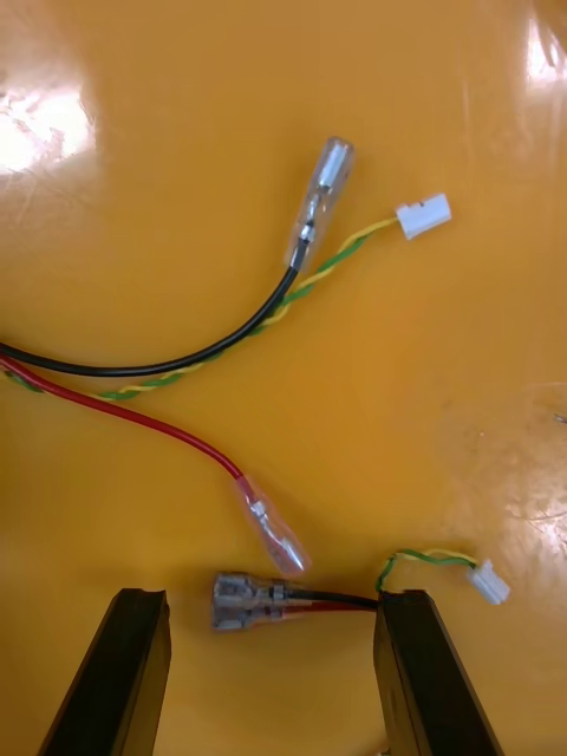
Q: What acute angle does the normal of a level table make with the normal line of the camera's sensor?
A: 19 deg
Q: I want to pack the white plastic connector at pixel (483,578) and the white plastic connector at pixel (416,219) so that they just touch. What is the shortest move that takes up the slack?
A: 7.2 centimeters
